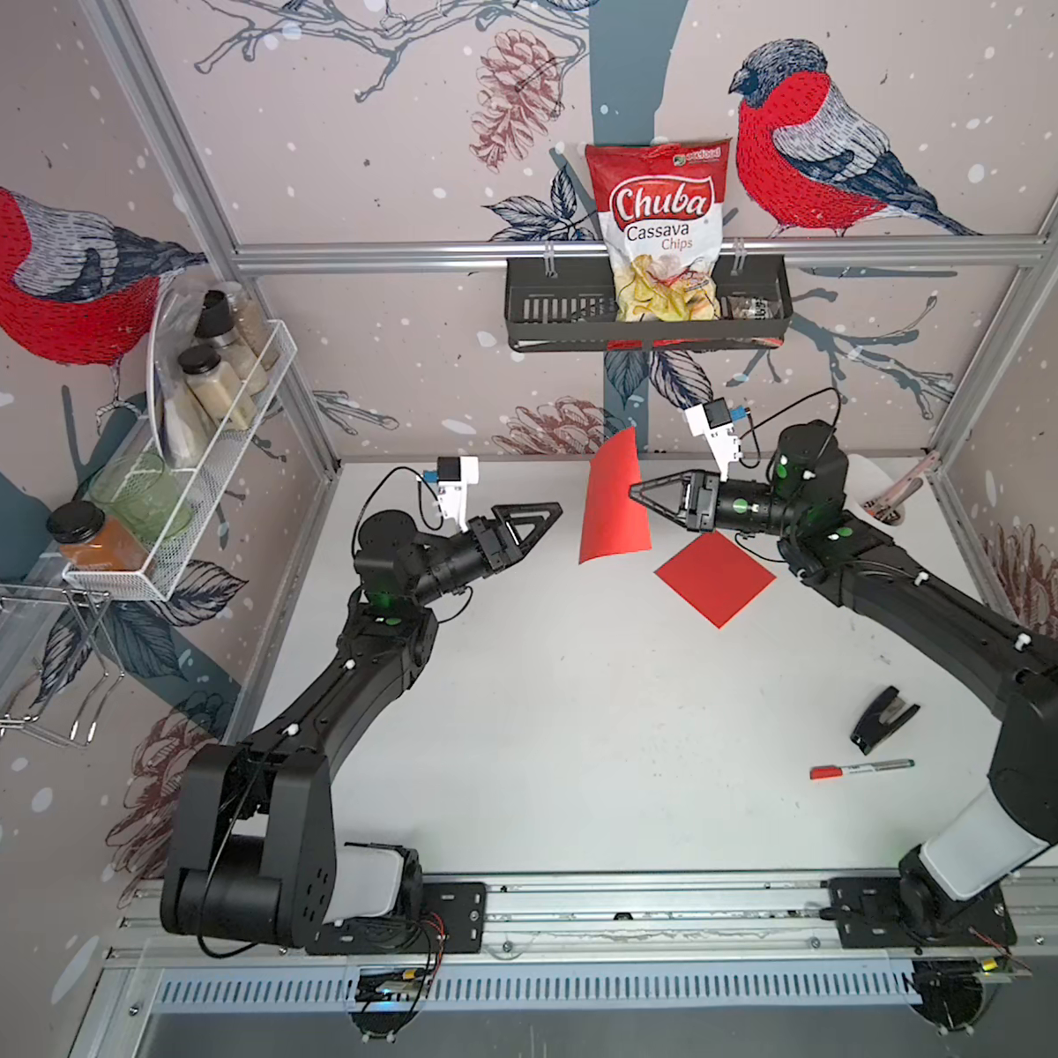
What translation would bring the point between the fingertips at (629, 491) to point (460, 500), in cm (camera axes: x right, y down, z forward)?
-19.2, 1.0, -1.0
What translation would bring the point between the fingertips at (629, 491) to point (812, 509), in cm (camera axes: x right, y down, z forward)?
17.7, 2.0, -10.0
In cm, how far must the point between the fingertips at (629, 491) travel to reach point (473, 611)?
22.5
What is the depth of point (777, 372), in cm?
117.2
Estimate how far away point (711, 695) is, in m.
0.928
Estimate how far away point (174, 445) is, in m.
0.712
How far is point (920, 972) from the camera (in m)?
0.715
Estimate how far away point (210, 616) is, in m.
0.930
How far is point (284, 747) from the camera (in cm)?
46.2
